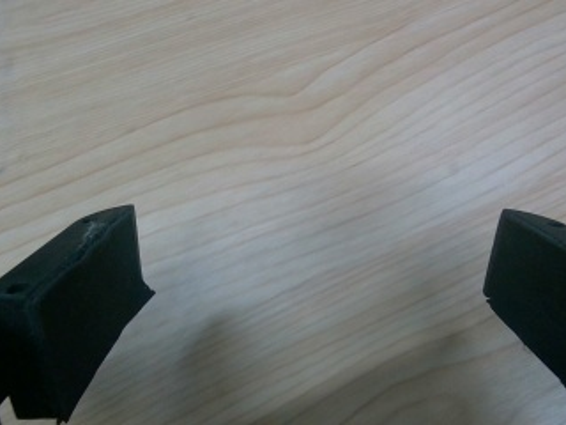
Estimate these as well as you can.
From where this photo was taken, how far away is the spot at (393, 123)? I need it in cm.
14.1 cm
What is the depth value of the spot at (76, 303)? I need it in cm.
6.9 cm
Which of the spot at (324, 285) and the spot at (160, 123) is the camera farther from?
the spot at (160, 123)
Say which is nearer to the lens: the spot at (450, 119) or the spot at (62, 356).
the spot at (62, 356)
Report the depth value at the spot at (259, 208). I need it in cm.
13.1 cm
